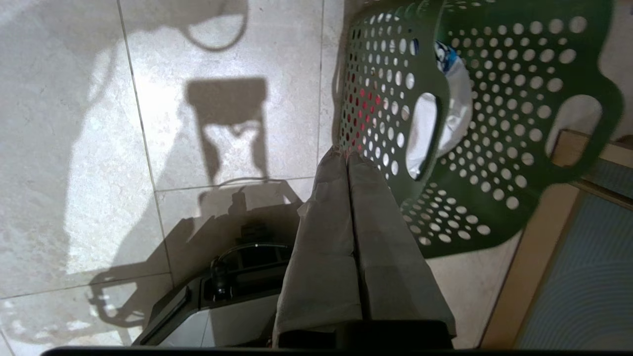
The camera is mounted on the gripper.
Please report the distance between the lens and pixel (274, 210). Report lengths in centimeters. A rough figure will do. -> 77 centimetres
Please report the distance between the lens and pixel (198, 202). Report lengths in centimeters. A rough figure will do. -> 69 centimetres
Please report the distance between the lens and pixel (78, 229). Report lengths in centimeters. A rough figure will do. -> 62 centimetres
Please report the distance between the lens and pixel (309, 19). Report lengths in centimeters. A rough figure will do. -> 64 centimetres
